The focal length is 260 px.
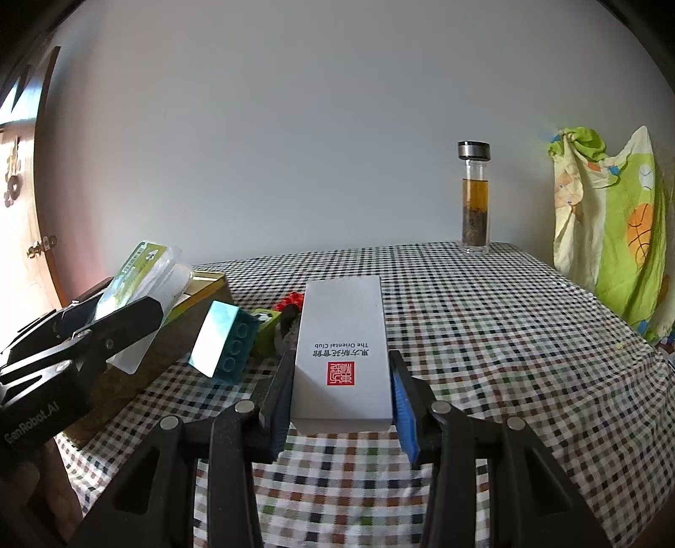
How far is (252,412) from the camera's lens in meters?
0.07

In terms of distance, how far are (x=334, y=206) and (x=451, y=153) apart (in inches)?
10.60

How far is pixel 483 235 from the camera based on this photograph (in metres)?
0.43

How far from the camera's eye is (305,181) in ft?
1.59

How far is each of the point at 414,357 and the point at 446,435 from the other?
6.27 inches

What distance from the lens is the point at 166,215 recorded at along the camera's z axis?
522mm

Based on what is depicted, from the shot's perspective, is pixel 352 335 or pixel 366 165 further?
pixel 366 165

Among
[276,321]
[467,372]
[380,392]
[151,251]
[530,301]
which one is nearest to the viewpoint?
[380,392]

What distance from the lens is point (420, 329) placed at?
0.25m

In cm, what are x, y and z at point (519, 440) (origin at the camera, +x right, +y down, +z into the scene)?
(5.3, 4.5, 5.3)

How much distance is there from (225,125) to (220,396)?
1.735ft

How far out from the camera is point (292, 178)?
0.48 metres

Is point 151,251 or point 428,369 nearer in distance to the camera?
point 151,251

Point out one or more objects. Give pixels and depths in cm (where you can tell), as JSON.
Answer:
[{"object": "green brick", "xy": [265, 329], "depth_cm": 22.9}, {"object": "teal brick", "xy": [225, 342], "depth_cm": 18.8}, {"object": "green cloth", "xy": [607, 219]}, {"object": "glass tea bottle", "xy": [474, 198]}, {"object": "white carton", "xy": [341, 350], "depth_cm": 10.9}]

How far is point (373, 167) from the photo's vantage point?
0.47 m

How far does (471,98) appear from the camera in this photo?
14.97 inches

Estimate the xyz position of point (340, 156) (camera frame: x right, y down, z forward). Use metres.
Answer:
(0.000, -0.262, 0.460)

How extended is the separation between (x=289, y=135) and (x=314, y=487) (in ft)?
1.78
